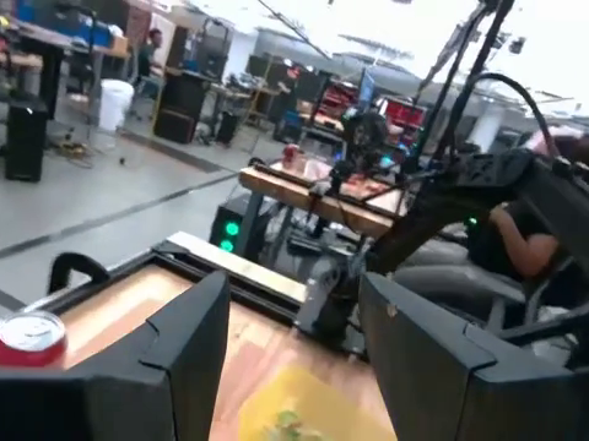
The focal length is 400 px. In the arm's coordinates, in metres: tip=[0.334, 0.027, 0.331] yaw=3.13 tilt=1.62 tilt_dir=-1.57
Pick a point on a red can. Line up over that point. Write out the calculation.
Red can: at (30, 336)
Where the gripper would land: below the picture
Offset right in the picture ≈ -0.169 m
Offset up in the picture ≈ 0.217 m
Picture right, in the arm's axes = (cos(yaw), sin(yaw)) = (cos(3.13), sin(3.13)) = (-1.000, 0.012)
Picture up, in the arm's axes = (-sin(yaw), cos(yaw)) = (-0.012, -1.000)
Move = offset right · picture right + offset up · picture up = -0.169 · (-1.000, 0.012) + 0.217 · (-0.012, -1.000) = (0.166, -0.219) m
New position = tip + move = (0.334, 0.027) + (0.166, -0.219) = (0.500, -0.192) m
Distance to move = √(0.166² + (-0.219)²) = 0.275 m
Already lined up (within 0.02 m)? 0.275 ≥ 0.02, so no
